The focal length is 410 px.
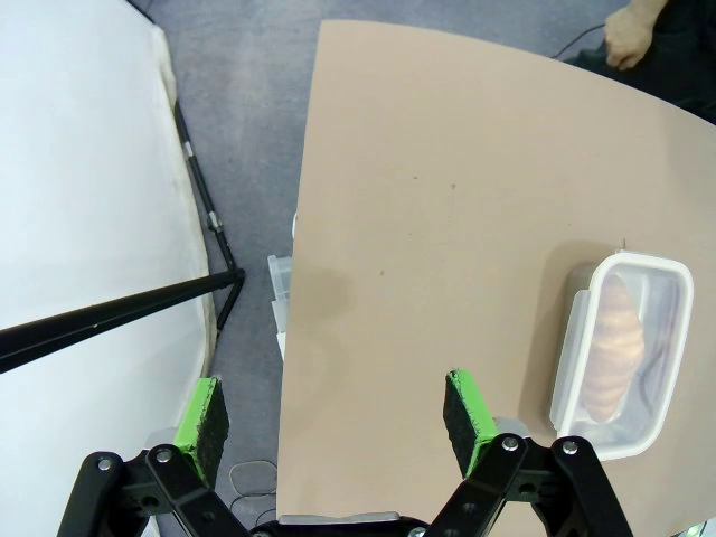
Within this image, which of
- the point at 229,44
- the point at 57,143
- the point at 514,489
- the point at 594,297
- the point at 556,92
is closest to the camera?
the point at 514,489

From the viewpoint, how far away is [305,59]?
1.126m

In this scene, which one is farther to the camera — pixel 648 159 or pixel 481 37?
pixel 481 37

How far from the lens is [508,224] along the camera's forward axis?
13.26 inches

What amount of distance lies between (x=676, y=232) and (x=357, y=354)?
1.200 feet

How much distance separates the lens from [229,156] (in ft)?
3.781

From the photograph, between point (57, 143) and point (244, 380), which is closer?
point (57, 143)

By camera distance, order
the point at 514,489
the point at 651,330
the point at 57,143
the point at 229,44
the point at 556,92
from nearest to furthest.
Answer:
the point at 514,489 < the point at 556,92 < the point at 651,330 < the point at 57,143 < the point at 229,44

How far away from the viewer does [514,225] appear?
1.106 ft

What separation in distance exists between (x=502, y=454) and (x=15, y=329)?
1.301ft

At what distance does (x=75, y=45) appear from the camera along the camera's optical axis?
655 millimetres

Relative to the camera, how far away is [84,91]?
69.9 centimetres

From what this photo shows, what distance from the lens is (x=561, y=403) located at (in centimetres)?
31.1

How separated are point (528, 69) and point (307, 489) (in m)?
0.452

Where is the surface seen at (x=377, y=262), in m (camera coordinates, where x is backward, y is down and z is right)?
(-0.336, -0.010, 0.016)

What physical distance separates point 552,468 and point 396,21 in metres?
1.354

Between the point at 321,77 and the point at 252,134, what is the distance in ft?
2.989

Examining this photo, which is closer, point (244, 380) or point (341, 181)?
point (341, 181)

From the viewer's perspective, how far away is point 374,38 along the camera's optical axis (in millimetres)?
317

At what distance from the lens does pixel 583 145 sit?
33.3 cm

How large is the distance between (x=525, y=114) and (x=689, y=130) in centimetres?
23.4

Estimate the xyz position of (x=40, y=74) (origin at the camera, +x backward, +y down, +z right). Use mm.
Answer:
(-544, -390, -619)

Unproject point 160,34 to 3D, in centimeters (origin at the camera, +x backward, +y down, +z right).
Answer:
(-107.0, -79.8, -65.5)
